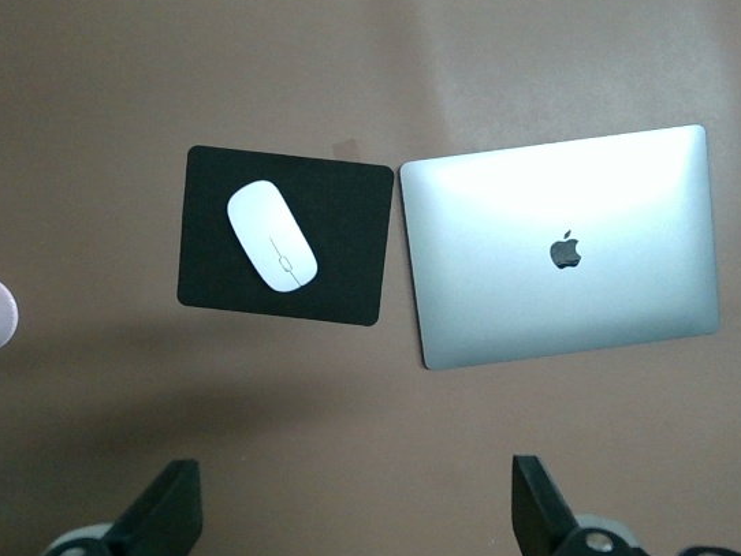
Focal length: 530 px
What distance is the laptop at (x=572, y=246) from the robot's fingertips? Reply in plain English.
The Euclidean distance from the gripper fingertips to the laptop at (x=572, y=246) is 0.415 m.
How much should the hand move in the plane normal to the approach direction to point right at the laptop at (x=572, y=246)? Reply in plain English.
The in-plane displacement from the gripper axis to the laptop at (x=572, y=246) amounts to 0.188 m right and 0.053 m up.
